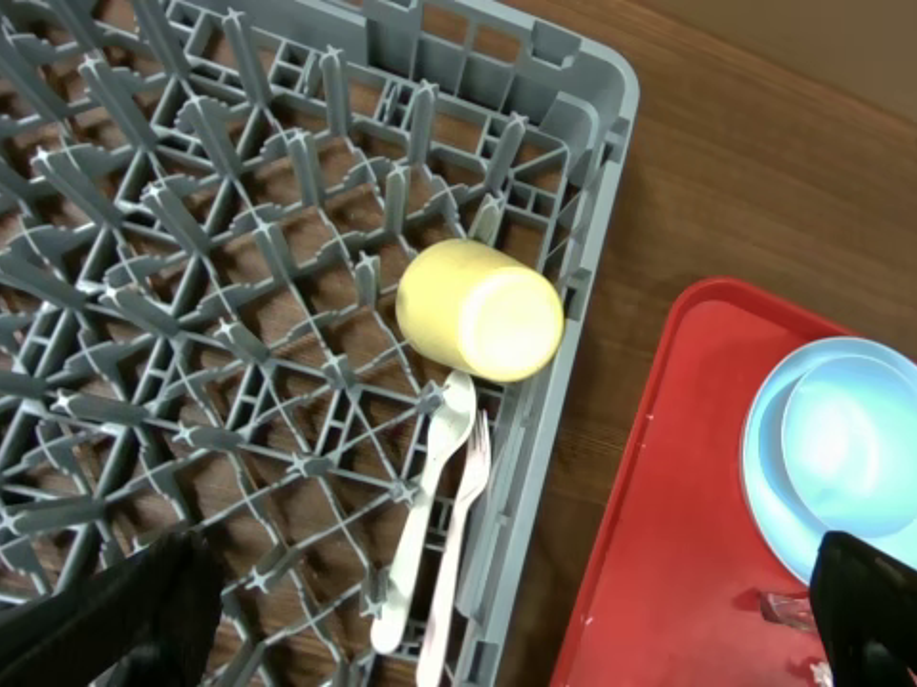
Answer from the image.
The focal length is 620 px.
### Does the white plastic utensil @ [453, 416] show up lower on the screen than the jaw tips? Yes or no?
No

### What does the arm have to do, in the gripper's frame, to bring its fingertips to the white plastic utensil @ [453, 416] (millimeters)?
left by 39, down by 134 and forward by 250

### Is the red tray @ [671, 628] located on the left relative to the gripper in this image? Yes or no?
No

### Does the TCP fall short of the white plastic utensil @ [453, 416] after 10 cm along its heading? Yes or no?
Yes

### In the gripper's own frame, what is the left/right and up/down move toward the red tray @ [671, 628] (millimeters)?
right by 100 and down by 269

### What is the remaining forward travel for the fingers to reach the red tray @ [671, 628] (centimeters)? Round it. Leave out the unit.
21

